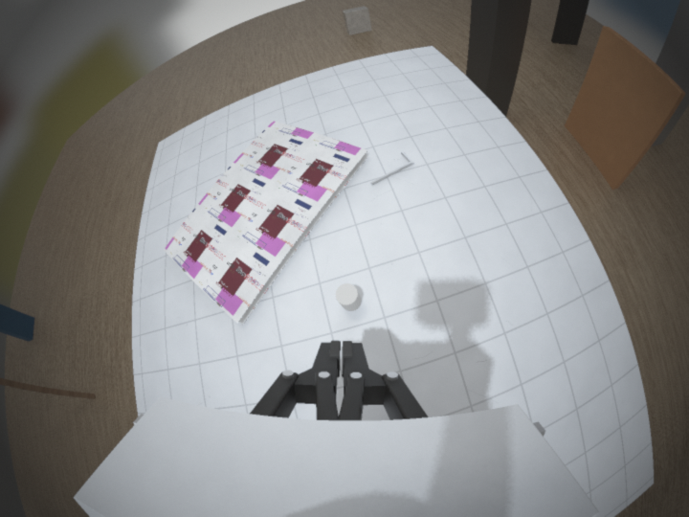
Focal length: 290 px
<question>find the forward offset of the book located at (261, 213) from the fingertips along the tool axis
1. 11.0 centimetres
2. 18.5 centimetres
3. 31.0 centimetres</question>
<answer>2. 18.5 centimetres</answer>
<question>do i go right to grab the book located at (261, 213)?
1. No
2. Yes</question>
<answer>1. No</answer>
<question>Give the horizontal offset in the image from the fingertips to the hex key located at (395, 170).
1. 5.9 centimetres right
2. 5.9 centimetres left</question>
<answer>1. 5.9 centimetres right</answer>
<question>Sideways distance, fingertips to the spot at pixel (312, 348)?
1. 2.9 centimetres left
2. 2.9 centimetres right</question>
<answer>1. 2.9 centimetres left</answer>
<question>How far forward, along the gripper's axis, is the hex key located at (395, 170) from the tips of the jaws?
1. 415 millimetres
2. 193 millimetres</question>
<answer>2. 193 millimetres</answer>
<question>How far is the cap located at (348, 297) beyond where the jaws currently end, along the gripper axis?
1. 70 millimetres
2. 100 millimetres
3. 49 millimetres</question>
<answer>2. 100 millimetres</answer>
